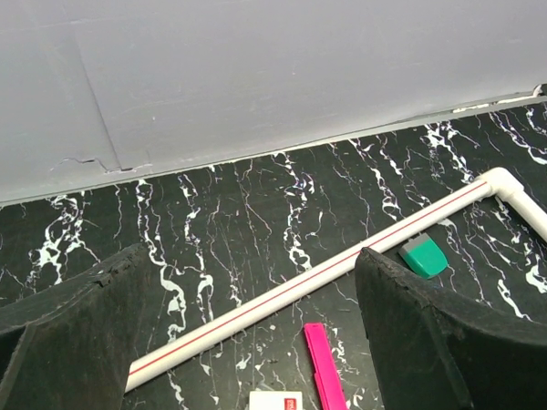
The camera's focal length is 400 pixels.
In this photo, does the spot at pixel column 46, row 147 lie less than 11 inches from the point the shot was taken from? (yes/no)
No
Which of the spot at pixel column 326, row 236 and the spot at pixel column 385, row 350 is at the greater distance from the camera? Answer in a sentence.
It would be the spot at pixel column 326, row 236.
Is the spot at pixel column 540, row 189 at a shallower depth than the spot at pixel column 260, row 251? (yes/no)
No
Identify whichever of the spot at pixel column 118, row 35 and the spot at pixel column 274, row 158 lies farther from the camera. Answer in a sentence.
The spot at pixel column 274, row 158 is further away.
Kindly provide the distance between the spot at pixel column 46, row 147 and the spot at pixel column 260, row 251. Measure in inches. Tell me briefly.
Close to 12.2 inches.
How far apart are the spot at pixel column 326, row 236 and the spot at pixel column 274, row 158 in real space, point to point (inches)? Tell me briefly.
Roughly 5.9 inches.
